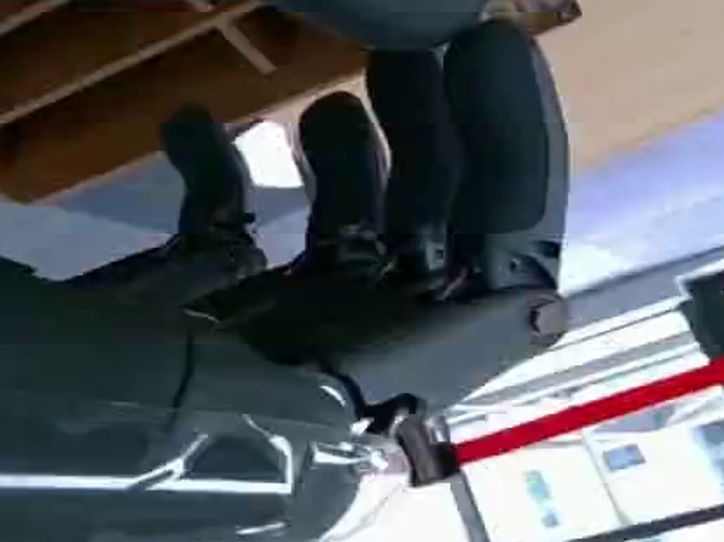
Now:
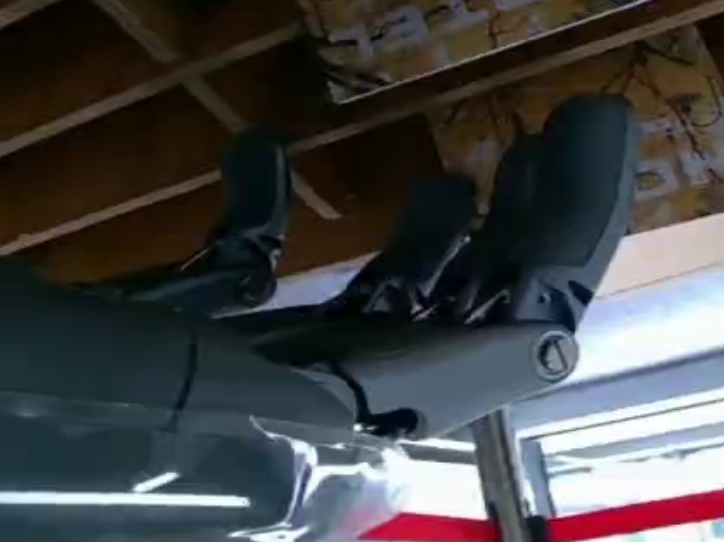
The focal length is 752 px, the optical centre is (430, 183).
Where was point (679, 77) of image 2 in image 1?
out of view
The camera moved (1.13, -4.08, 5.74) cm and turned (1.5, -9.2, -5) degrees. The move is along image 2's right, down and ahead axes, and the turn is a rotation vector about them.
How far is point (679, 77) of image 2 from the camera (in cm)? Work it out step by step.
In image 1: out of view, so can't triangulate
Depth by eye ≈ 15.2 cm
